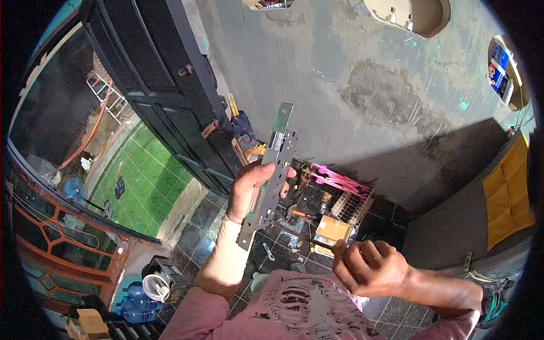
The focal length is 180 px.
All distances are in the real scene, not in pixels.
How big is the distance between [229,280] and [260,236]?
1190 millimetres

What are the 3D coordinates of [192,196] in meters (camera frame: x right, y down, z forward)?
(-0.866, 0.268, 1.733)

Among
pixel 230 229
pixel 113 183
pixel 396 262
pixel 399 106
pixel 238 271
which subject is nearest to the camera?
pixel 396 262

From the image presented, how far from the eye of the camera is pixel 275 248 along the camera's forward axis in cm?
140.9

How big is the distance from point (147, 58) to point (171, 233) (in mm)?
1760

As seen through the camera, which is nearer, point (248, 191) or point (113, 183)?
point (248, 191)

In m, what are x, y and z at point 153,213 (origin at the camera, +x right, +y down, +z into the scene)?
(-1.426, 0.497, 1.686)

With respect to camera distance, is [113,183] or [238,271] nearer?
[238,271]

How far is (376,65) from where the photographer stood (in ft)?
2.11

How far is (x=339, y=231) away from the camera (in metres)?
1.36

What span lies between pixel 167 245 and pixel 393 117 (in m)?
2.23

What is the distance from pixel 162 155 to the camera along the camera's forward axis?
2.18 meters

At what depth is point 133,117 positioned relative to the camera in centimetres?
269.5

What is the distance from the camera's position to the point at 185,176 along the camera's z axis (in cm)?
191.5

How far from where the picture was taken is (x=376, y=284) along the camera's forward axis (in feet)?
0.52

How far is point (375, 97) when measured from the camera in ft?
2.64

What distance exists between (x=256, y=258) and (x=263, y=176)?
1354mm

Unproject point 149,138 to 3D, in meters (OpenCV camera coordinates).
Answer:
(-2.234, -0.610, 2.549)

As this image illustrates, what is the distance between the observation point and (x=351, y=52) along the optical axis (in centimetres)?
65.7

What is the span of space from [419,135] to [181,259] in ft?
7.25

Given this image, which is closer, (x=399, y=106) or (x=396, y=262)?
(x=396, y=262)

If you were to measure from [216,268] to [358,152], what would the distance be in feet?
4.19

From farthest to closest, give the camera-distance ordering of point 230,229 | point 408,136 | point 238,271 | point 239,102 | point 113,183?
point 113,183 → point 239,102 → point 408,136 → point 238,271 → point 230,229
